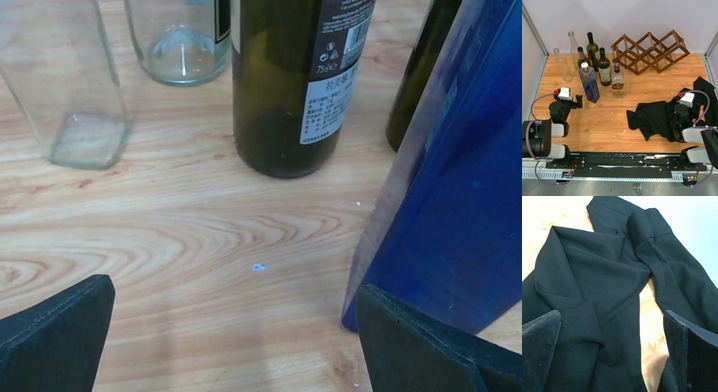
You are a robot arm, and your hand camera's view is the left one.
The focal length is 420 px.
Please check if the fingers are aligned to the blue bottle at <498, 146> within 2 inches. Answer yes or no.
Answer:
No
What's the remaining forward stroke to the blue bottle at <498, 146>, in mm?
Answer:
12 millimetres
